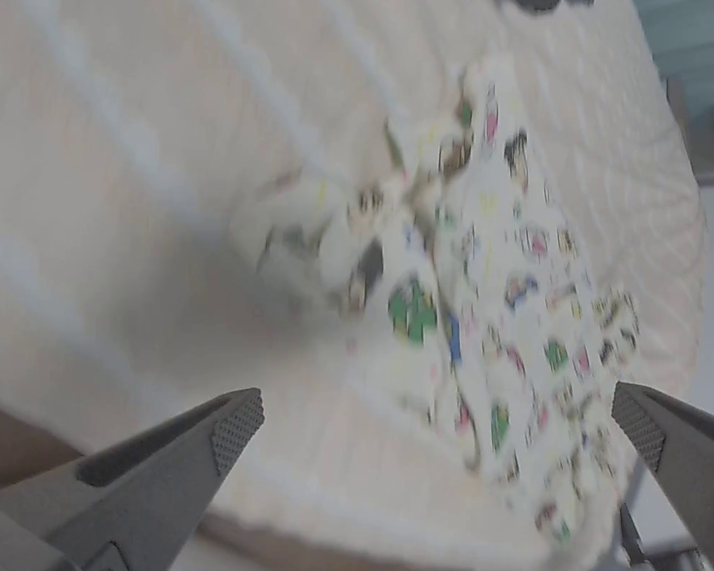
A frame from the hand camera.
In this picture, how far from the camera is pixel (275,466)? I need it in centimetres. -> Roughly 21.6 cm from the viewpoint.
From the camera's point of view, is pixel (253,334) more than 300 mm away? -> no
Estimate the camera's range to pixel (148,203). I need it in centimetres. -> Depth: 16.2 cm.
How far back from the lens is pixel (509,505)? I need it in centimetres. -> I'd estimate 35.8 cm.
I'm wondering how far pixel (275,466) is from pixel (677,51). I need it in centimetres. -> I'd say 181.3 cm.
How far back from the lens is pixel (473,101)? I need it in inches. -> Looks like 10.1 in.
